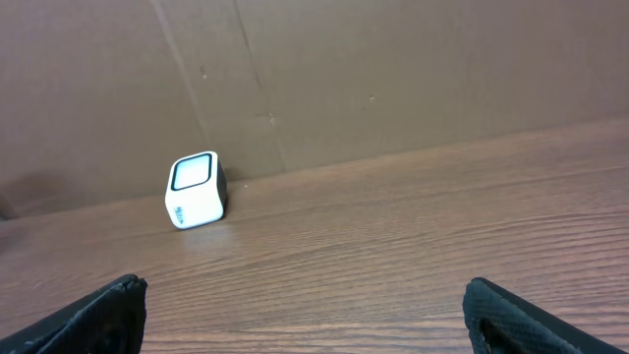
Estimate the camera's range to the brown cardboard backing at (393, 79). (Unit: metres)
0.553 metres
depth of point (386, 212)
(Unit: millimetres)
443 millimetres
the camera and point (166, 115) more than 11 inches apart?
yes
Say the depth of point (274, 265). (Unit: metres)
0.399 metres
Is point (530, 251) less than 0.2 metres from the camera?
no
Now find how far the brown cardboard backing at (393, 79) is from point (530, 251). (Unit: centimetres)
34.6 centimetres
